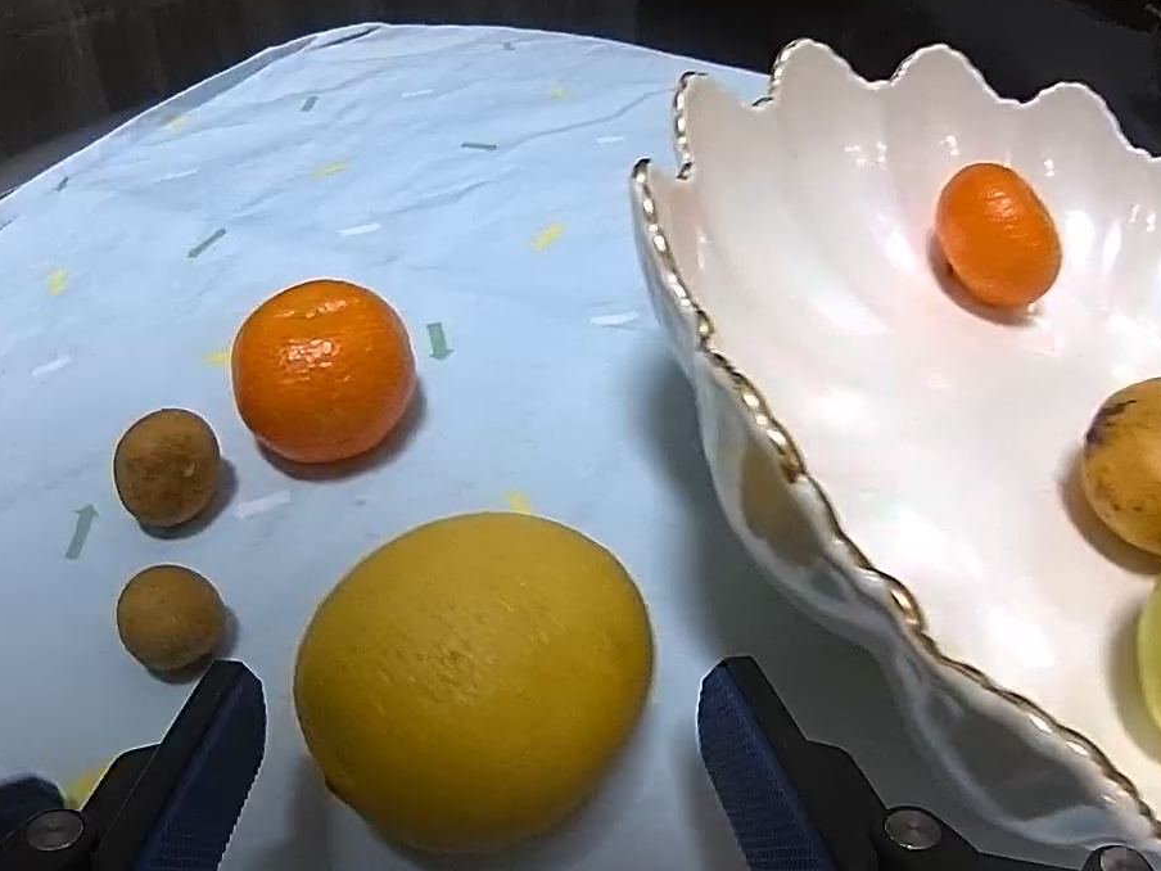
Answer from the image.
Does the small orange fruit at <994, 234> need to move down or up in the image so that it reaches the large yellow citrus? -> down
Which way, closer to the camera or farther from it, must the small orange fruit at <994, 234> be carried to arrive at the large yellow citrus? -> closer
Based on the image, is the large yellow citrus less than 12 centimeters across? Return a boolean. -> true
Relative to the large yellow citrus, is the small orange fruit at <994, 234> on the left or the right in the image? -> right
